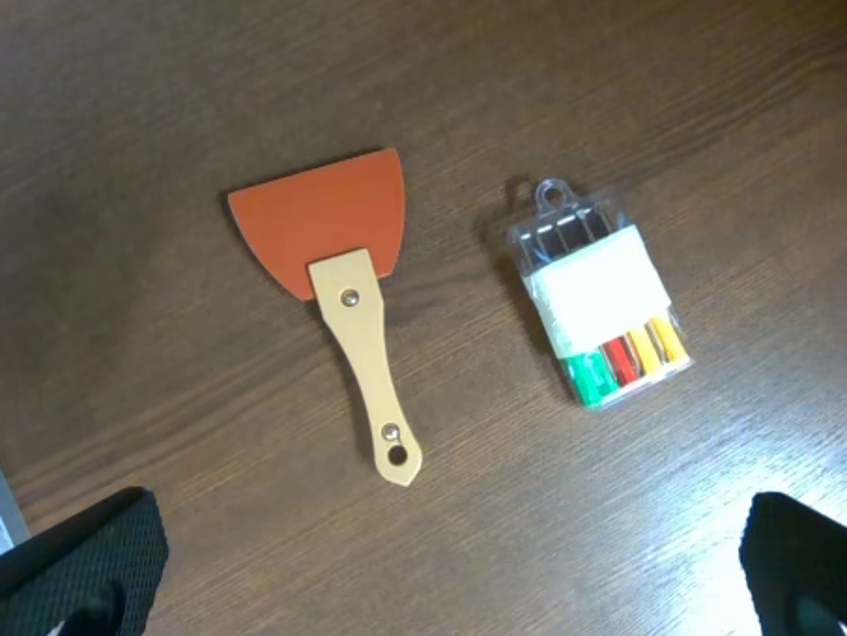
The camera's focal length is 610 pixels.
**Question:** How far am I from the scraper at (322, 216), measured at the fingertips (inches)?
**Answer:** 10.6 in.

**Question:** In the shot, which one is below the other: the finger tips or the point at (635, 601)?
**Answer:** The point at (635, 601).

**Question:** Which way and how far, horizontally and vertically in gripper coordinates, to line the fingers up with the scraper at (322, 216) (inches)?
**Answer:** Left 2.8 in; down 1.2 in.

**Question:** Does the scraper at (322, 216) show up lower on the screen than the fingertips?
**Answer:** No.

